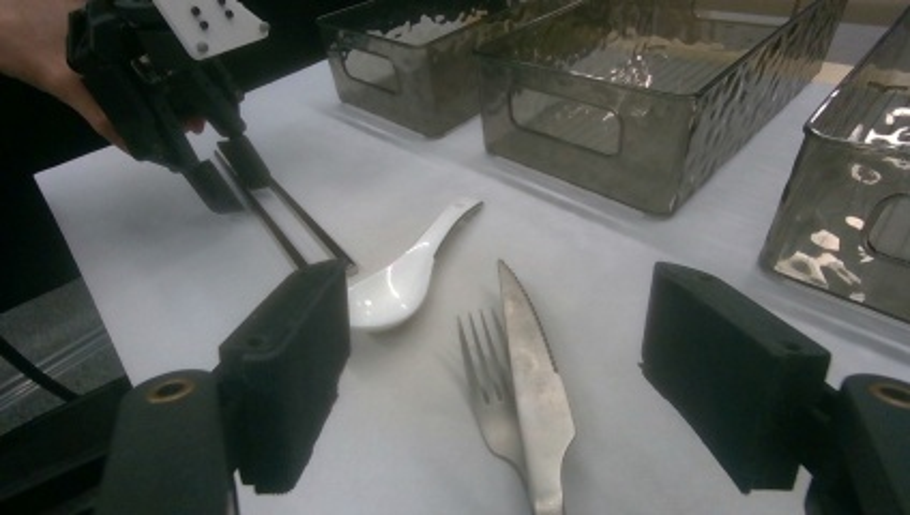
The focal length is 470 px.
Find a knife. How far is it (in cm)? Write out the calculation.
Pixel: (544, 413)
Edge pixels: (516, 389), (561, 382)
Size in the image = √((561 - 516)² + (389 - 382)²) = 46 px
Physical size ≈ 1.8 cm
Distance from the camera = focal length · physical size / size in the image = 470 · 1.8 / 46 = 18.4 cm
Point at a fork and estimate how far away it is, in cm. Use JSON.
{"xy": [488, 370], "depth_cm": 21.6}
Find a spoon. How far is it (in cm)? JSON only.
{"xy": [387, 295], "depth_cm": 25.1}
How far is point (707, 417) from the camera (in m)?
0.09
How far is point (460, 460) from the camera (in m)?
0.19
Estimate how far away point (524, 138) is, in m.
0.32
